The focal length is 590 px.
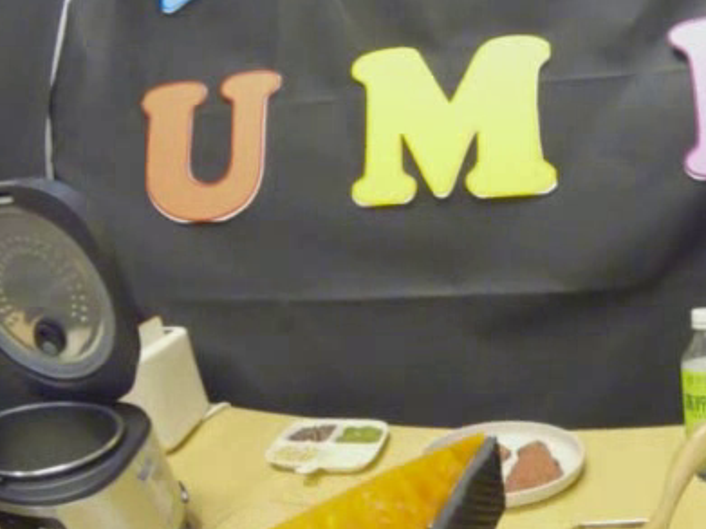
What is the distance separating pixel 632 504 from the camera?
1.671 ft

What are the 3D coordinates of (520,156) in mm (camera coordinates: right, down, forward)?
(269, -200, 893)

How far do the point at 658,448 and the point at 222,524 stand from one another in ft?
1.802

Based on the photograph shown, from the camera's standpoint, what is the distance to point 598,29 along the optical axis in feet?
2.686

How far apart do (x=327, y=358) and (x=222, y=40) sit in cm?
69.7

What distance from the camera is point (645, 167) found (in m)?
0.786

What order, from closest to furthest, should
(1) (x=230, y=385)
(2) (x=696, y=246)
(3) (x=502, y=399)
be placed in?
(2) (x=696, y=246) → (3) (x=502, y=399) → (1) (x=230, y=385)

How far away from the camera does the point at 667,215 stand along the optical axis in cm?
76.9

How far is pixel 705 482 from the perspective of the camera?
50.4 centimetres

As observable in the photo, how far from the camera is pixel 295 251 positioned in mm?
1018

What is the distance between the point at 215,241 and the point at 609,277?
68.9cm

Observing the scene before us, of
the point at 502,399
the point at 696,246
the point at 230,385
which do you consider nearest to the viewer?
the point at 696,246

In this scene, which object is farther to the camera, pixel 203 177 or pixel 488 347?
pixel 203 177

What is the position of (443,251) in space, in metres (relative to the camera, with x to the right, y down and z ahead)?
(0.151, -0.024, 0.949)

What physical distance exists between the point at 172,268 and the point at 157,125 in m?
0.309

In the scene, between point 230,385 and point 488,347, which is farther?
point 230,385

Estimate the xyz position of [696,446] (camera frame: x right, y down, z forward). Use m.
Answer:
(0.216, 0.148, 0.321)

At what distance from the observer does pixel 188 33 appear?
1075 mm

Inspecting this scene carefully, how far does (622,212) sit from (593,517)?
0.532m

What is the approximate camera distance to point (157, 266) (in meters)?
1.050

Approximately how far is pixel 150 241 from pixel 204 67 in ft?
1.230

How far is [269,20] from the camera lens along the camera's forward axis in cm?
103.8
